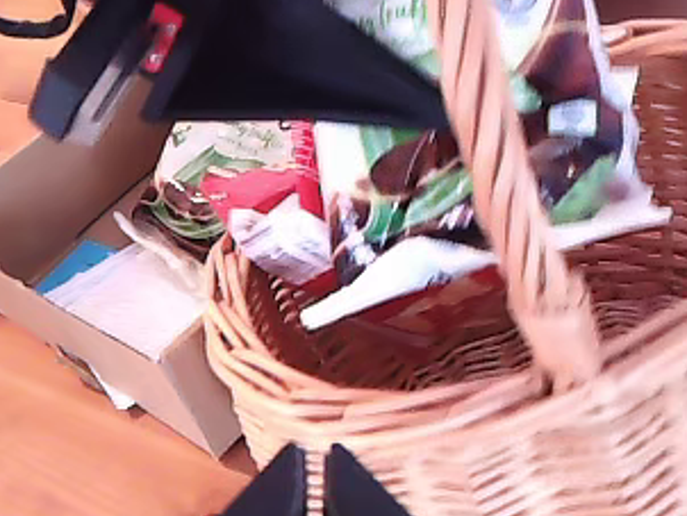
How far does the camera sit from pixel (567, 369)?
~24.1 centimetres
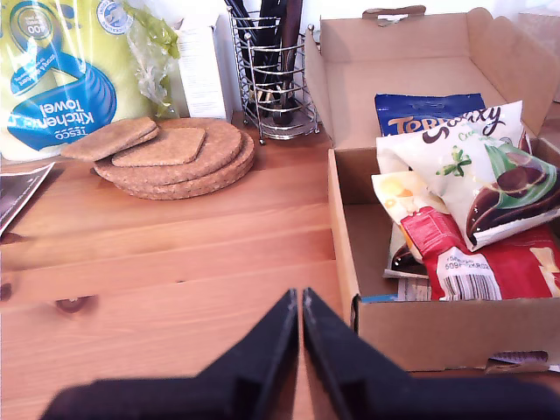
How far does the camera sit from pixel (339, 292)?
~29.7 centimetres
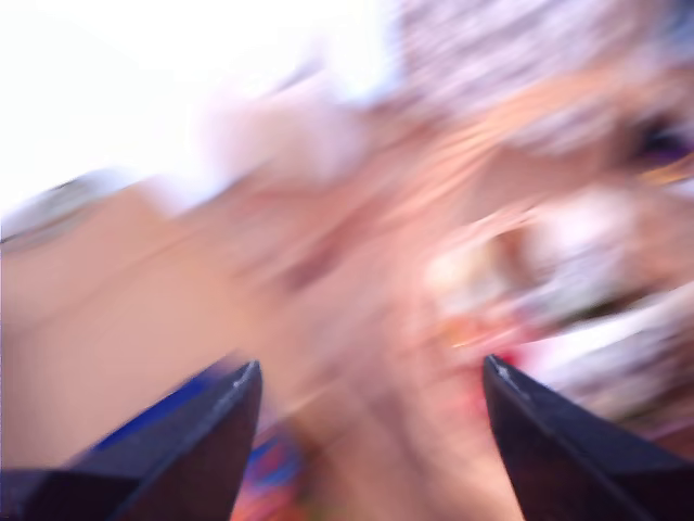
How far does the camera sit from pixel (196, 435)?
~9.3 centimetres
